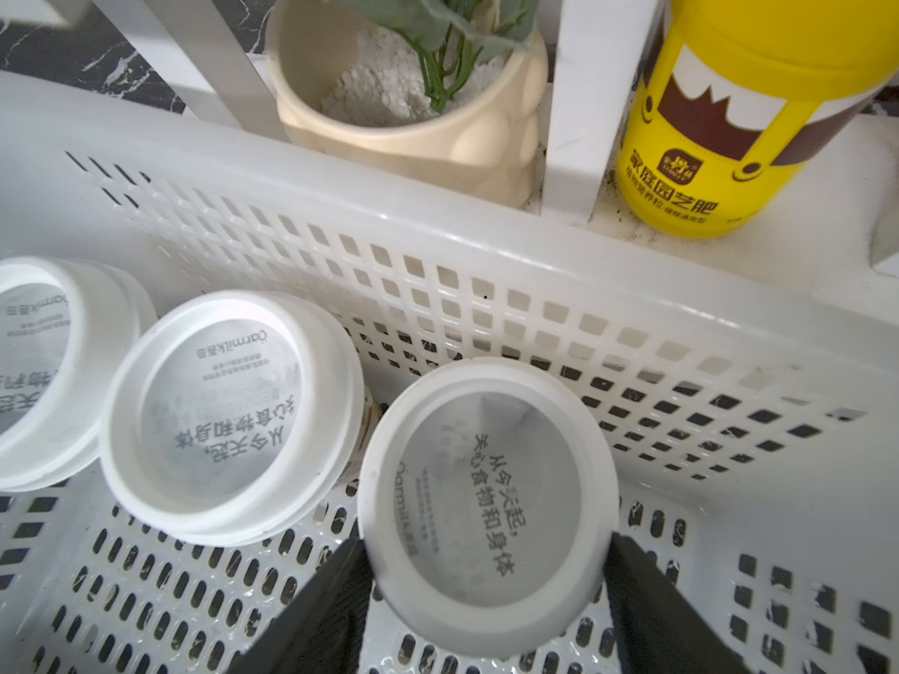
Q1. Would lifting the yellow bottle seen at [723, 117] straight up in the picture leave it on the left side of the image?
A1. no

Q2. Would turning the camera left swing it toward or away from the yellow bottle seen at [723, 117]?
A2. away from

